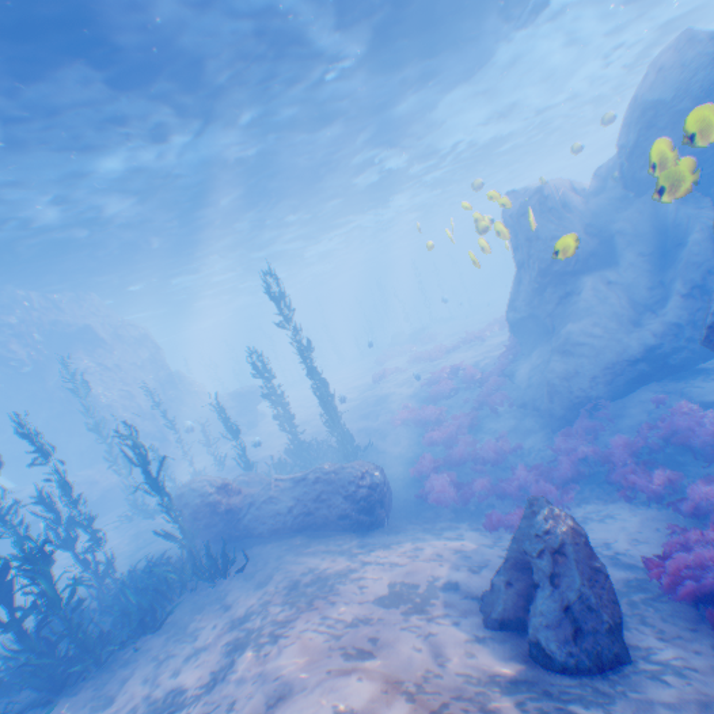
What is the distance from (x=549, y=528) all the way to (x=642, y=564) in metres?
3.19

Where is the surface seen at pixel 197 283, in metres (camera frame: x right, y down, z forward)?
(-13.89, -6.37, 39.92)

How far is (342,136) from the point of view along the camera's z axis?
71.2 feet

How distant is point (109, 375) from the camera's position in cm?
2650

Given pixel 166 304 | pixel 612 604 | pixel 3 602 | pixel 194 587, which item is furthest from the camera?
pixel 166 304

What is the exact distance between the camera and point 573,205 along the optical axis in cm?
1627

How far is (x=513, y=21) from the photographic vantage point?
57.0 feet

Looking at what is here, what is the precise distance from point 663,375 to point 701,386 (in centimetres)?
122

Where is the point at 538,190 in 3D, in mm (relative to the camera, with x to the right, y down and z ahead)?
(6478, -5836, 15335)

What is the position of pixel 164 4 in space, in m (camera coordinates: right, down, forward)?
(-4.36, -8.07, 10.85)

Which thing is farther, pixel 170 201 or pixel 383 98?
pixel 170 201

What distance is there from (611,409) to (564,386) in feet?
5.22

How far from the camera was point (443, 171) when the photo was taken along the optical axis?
3588 centimetres

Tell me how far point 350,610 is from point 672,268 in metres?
14.0

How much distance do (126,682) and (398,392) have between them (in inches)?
707

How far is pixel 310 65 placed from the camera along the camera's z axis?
15.2 metres

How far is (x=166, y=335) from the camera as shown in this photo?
65.1 meters

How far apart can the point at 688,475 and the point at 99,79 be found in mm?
18108

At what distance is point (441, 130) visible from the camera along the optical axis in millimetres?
26371

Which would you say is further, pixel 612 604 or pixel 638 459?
pixel 638 459

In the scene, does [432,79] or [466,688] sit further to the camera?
[432,79]

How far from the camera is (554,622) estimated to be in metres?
5.34

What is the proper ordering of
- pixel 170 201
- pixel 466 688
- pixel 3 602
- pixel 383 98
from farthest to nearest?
pixel 170 201 → pixel 383 98 → pixel 3 602 → pixel 466 688
